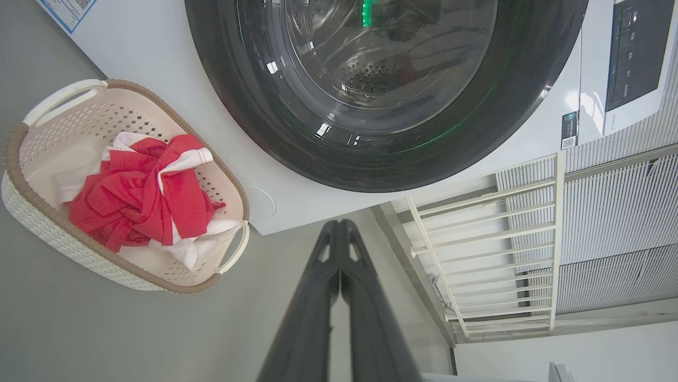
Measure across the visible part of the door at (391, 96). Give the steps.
Real size ≈ 45.4 cm
Edge pixels: (219, 96), (545, 96)
Size in pixels = 545 − 219 = 326 px
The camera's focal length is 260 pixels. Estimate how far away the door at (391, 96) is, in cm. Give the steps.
Distance from the camera = focal length × real size / size in pixels = 260 × 45.4 / 326 = 36.2 cm
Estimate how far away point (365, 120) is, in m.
0.44
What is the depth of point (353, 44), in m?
0.39
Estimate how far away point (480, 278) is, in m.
2.11
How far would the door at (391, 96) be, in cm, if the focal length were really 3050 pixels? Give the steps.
Distance from the camera = focal length × real size / size in pixels = 3050 × 45.4 / 326 = 424.8 cm
